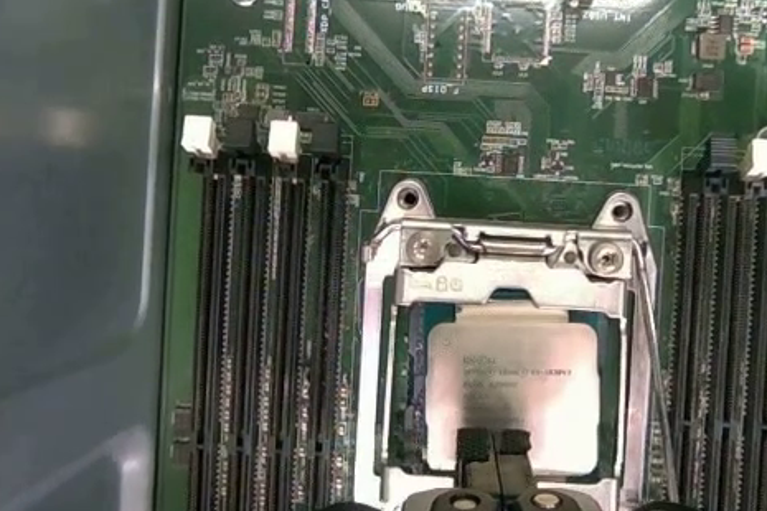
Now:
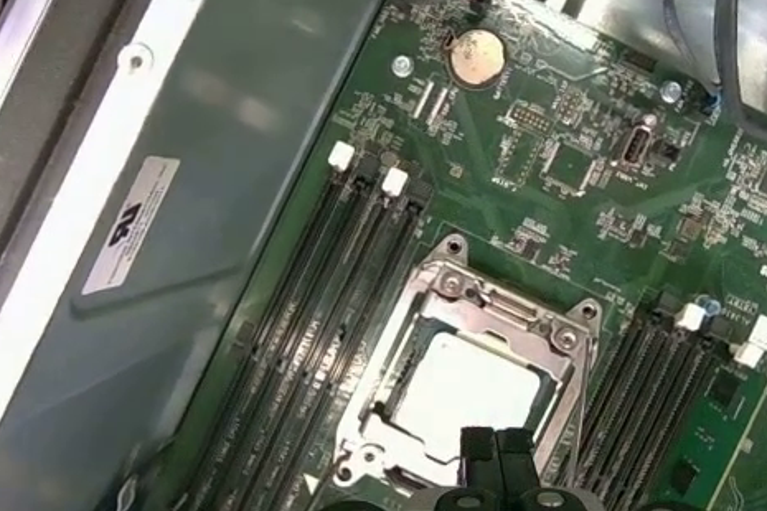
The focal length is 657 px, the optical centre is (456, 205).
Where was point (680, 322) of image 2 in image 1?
[751, 171]
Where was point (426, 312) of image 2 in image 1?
[405, 298]
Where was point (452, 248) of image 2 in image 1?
[407, 201]
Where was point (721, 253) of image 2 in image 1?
[765, 62]
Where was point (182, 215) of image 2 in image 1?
out of view
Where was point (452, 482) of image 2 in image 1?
hidden
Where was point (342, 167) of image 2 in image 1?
[207, 150]
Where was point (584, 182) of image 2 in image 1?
[545, 43]
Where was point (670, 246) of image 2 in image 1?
[693, 81]
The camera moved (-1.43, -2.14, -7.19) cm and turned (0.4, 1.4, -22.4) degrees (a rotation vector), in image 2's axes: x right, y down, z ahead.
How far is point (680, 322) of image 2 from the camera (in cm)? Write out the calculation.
Match in image 1: (751, 171)
Lens distortion: small
Corrected for the turn = (751, 171) rotated by (-0.4, -1.4, 22.4) degrees = (722, 287)
Disparity in x = 722 - 680 = 42 px
Pixels from centre = 722 - 456 = 266 px
Depth = (focal length * move right - pixels from centre * move ahead) / disparity = (657 * (-1.43) - 266 * (-7.19)) / 42 = (-939.51 - (-1912.54)) / 42 = 973.03 / 42 = 23.2 cm
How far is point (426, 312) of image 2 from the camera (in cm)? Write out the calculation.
Match in image 1: (405, 298)
Lens distortion: small
Corrected for the turn = (405, 298) rotated by (-0.4, -1.4, 22.4) degrees = (357, 273)
Disparity in x = 357 - 426 = -69 px
Pixels from centre = 357 - 456 = -99 px
Depth = (focal length * move right - pixels from centre * move ahead) / disparity = (657 * (-1.43) - (-99) * (-7.19)) / (-69) = (-939.51 - 711.81) / (-69) = -1651.32 / (-69) = 23.9 cm
